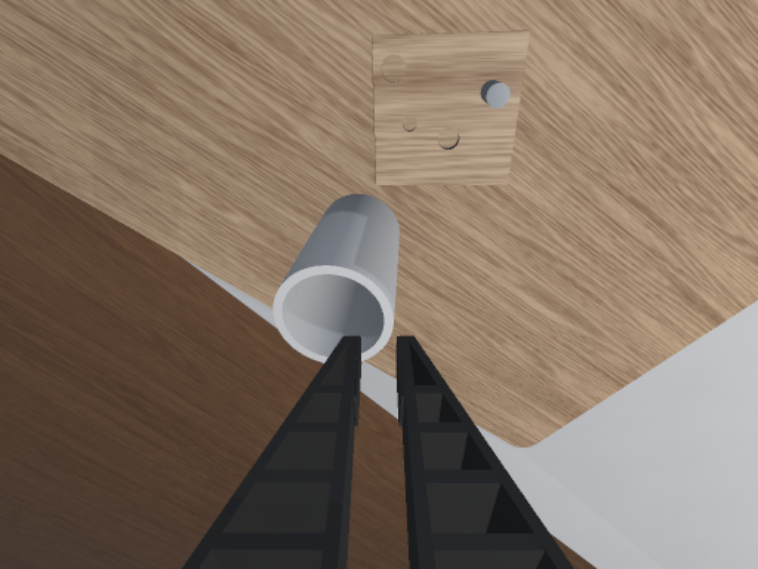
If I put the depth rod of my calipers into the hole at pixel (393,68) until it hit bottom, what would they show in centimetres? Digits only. 0.5
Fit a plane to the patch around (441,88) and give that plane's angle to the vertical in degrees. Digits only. 90
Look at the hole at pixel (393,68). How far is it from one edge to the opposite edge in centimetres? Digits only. 1.4
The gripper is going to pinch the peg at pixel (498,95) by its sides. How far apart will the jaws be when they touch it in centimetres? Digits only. 1.2
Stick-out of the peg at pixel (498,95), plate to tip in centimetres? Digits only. 2.2
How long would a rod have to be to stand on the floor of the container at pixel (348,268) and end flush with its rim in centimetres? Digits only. 10.0
